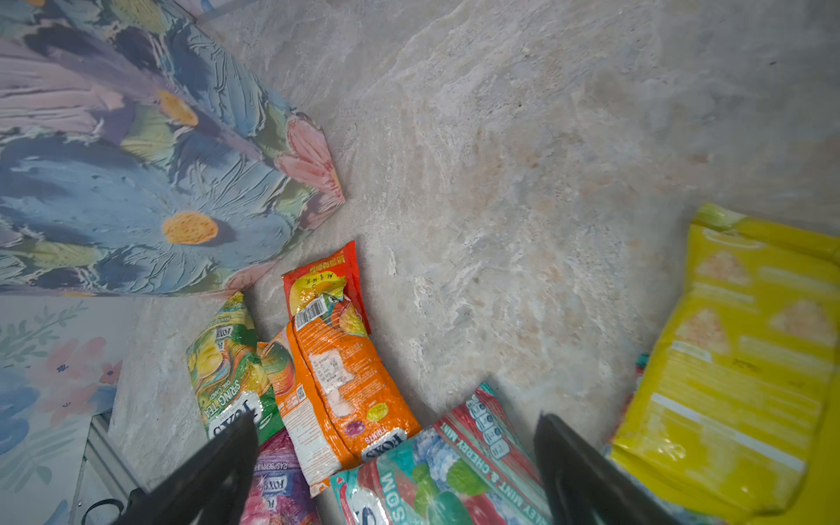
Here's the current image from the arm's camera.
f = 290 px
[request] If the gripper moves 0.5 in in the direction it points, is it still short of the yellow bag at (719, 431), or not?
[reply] Yes
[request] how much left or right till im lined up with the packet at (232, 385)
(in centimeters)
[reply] 18.2 to the left
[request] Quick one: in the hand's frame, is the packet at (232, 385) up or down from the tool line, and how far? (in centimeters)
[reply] 17.6 down
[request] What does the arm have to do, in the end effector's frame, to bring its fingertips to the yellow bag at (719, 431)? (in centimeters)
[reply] 14.5 to the right, 3.4 down and 2.3 forward
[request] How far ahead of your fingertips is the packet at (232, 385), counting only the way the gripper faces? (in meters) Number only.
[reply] 0.178
